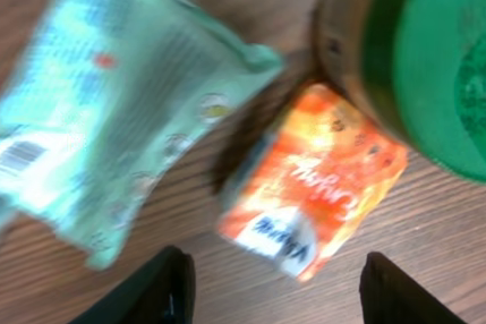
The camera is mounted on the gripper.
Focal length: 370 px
**To bring the camera into contact with one of the orange packet at 320,172 or the green-lidded jar, which needs less travel?**
the green-lidded jar

**Which of the mint-green packet at 135,71 or the orange packet at 320,172 would come nearer the other if slid rightward in the camera's view?**
the mint-green packet

**Sweeping sideways from the photo's centre, which direction gets you to the edge without ever passing the mint-green packet at 135,71, right or left?**
right

**If the green-lidded jar gets towed away from the middle of the image, which side goes last, right or left?**
left

**Between saying the green-lidded jar is on the photo's right and saying it is on the photo's left, which is the mistake, the first or the second?**
the second

**For a time-of-flight sensor at the lens, would the green-lidded jar or the mint-green packet at 135,71 return its echo earlier? Answer the green-lidded jar or the mint-green packet at 135,71.**
the green-lidded jar

